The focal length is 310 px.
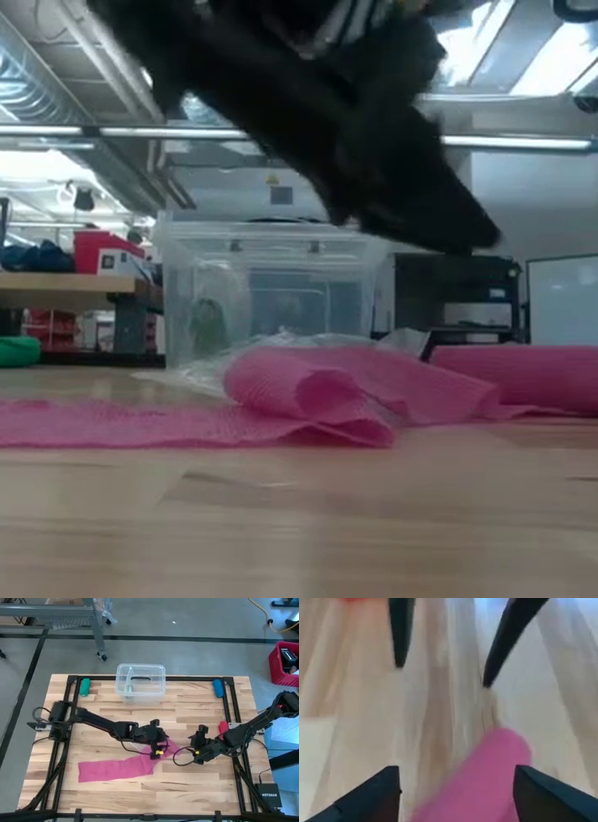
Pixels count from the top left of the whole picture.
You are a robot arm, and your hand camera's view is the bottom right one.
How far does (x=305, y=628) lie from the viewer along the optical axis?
0.339m

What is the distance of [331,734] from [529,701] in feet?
0.527

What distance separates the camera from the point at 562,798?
0.077m

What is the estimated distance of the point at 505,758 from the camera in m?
0.212

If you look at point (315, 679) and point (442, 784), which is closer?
point (442, 784)

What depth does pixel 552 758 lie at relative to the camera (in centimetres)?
22.1

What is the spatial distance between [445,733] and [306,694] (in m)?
0.134

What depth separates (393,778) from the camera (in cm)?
9.1

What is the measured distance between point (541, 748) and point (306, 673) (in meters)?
0.223

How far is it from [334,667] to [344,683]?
0.027 m

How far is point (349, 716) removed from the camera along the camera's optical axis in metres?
0.252

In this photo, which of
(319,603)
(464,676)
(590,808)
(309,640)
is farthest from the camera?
(319,603)

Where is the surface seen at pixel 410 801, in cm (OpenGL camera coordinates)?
(-2.6, -6.1, -20.2)

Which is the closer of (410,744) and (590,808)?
(590,808)

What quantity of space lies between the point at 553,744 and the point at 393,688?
138 mm

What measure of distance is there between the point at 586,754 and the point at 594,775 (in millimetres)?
17

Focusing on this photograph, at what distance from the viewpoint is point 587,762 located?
218 millimetres

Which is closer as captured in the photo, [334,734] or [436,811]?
[436,811]

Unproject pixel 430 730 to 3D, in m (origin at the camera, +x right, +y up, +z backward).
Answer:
(-0.014, -0.016, -0.240)

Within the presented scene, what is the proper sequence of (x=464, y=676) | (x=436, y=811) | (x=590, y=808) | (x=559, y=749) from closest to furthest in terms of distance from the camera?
1. (x=590, y=808)
2. (x=436, y=811)
3. (x=559, y=749)
4. (x=464, y=676)

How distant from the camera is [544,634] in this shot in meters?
0.311

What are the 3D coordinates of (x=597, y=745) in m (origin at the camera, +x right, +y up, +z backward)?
(0.104, -0.026, -0.226)

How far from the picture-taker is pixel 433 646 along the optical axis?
307 millimetres
